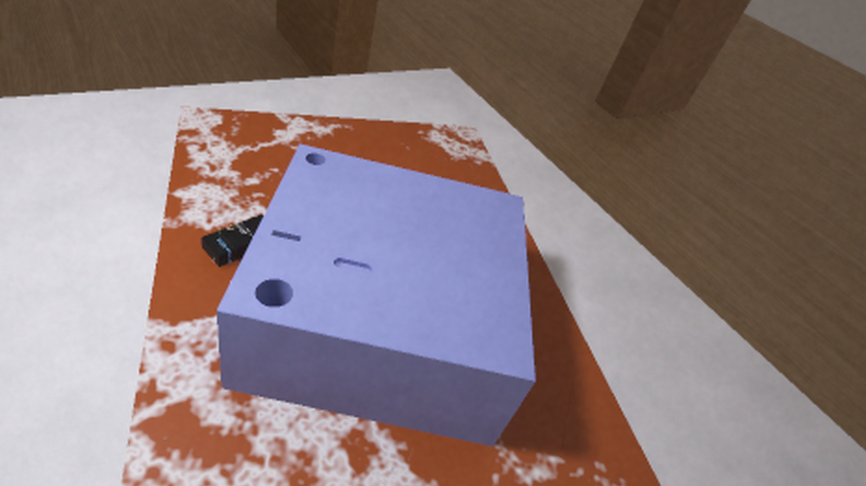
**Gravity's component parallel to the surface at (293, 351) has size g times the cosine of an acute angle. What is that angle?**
0°

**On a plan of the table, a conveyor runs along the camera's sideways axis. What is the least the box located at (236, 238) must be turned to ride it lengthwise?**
46°

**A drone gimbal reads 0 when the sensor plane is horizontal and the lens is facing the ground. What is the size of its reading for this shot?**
49°

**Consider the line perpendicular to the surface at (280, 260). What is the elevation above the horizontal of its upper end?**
90°

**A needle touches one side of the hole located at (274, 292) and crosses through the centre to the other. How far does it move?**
0.8 inches

